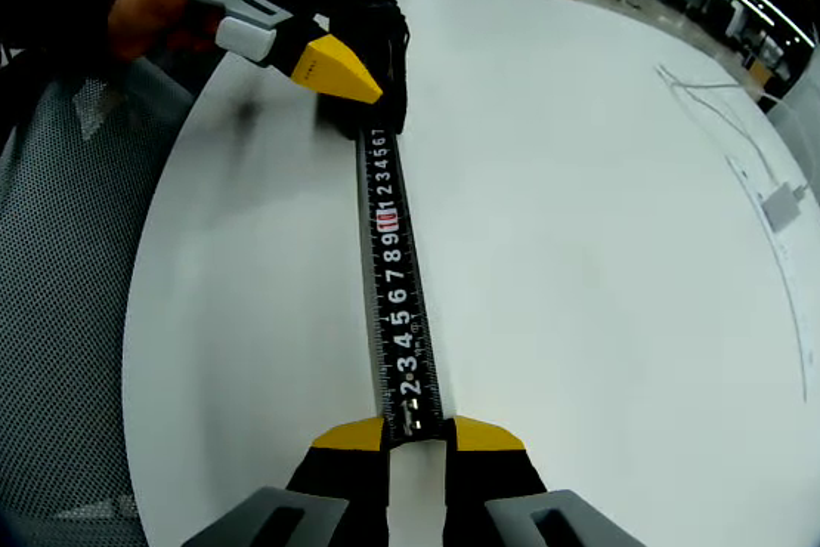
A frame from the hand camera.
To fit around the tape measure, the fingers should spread 2.3 cm.
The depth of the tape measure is 11.8 cm.
